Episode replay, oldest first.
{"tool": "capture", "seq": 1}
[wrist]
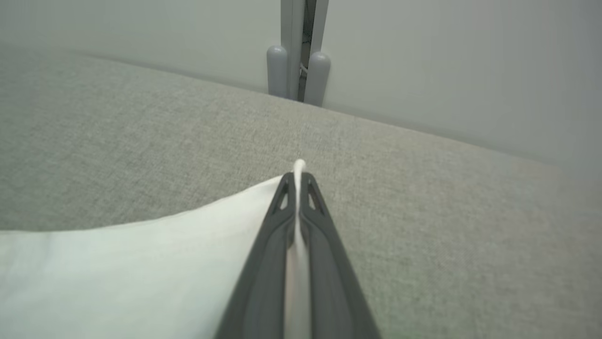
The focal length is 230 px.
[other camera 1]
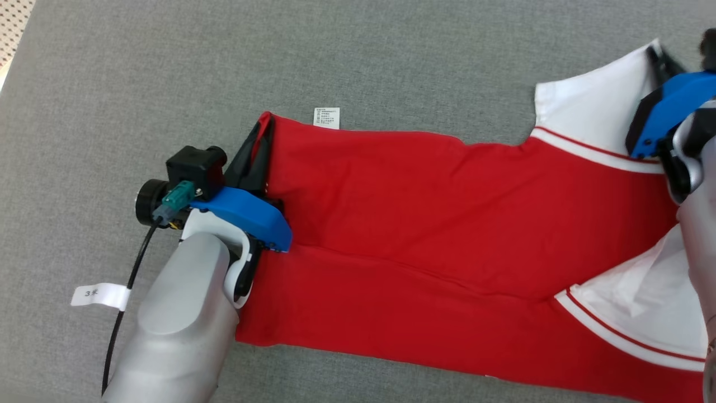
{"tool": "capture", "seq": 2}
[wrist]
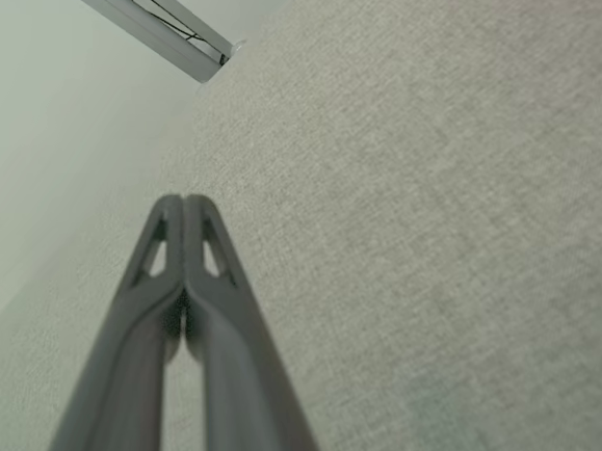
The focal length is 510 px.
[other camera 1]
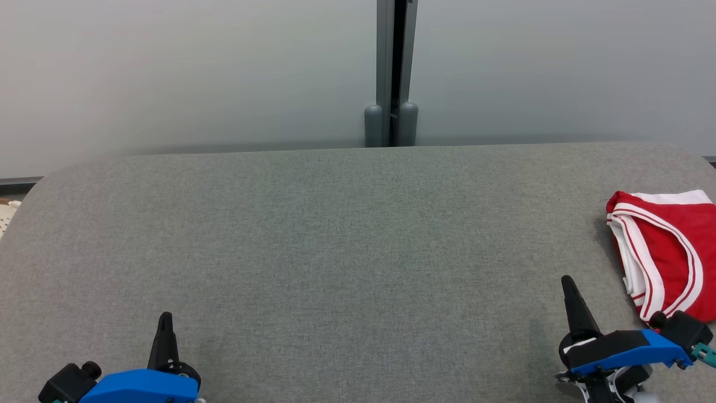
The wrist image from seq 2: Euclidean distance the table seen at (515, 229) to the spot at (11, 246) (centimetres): 82.7
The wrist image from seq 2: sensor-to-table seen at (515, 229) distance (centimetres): 16.2
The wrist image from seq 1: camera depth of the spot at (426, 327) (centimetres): 9.4
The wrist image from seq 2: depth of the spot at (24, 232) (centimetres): 77.4
